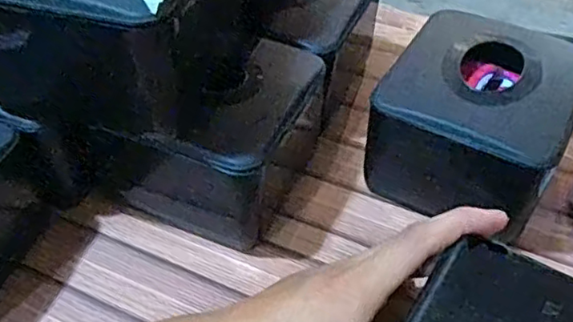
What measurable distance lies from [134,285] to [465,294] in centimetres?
20.1

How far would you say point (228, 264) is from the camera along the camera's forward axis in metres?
0.397

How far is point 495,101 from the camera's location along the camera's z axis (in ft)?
1.235

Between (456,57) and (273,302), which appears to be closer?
(273,302)

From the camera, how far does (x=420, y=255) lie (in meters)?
0.300

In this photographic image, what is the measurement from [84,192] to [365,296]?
0.210m

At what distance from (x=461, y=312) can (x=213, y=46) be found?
23.8cm

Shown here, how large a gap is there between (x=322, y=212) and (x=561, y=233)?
0.161 m

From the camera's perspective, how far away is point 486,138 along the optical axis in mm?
367

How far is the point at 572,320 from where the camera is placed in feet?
0.933

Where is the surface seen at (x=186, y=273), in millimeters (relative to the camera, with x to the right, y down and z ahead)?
(-64, 72, 389)

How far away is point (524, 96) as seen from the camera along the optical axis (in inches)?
14.90

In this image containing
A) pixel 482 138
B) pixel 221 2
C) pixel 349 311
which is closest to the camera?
pixel 349 311

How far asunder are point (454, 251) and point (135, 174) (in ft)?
0.726

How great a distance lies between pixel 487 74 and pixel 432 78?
0.053 metres

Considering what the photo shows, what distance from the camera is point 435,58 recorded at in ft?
1.319

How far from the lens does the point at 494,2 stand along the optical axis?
210.0 cm

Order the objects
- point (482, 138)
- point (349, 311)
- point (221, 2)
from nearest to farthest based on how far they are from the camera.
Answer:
point (349, 311), point (482, 138), point (221, 2)

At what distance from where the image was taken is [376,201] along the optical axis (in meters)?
0.434

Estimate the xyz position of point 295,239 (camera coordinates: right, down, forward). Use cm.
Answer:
(0.5, 5.2, 40.7)

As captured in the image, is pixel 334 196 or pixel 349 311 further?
pixel 334 196

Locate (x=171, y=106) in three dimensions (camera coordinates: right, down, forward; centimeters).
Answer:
(-7.8, -3.7, 41.6)

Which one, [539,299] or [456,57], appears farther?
[456,57]
